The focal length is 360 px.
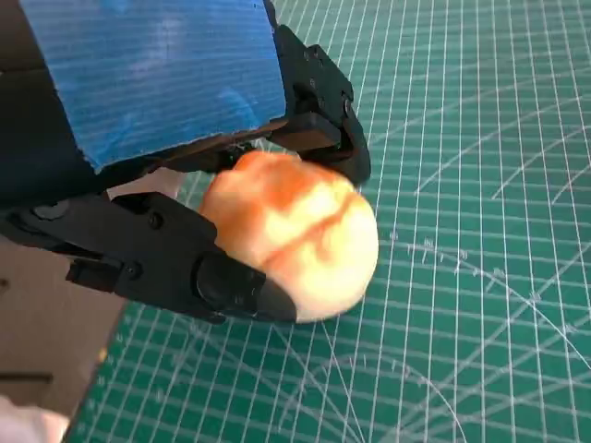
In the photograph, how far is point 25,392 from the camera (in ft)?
0.555

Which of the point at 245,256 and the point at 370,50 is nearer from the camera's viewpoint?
the point at 245,256

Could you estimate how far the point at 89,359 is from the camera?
171mm

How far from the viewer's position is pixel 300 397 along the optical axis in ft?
0.473

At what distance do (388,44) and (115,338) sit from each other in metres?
0.240

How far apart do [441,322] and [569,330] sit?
4.6cm

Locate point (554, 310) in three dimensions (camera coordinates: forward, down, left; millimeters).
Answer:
(141, 34, -102)

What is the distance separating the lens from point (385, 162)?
194 mm

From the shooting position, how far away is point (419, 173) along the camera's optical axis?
186mm

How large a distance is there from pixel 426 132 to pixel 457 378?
12.6cm

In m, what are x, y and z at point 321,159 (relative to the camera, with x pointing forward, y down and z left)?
(0.145, -0.026, -0.011)

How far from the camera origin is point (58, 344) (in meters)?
0.178

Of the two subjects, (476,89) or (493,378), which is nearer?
(493,378)

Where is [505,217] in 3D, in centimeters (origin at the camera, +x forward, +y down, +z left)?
(16.5, -0.3, -9.7)

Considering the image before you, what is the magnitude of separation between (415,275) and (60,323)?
6.98 inches

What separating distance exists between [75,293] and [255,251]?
0.124m

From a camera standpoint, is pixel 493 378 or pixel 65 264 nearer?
pixel 493 378

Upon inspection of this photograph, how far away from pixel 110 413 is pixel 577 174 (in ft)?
0.780

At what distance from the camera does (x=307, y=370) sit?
14.9 centimetres

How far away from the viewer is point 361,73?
0.764ft

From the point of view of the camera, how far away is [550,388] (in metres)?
0.129
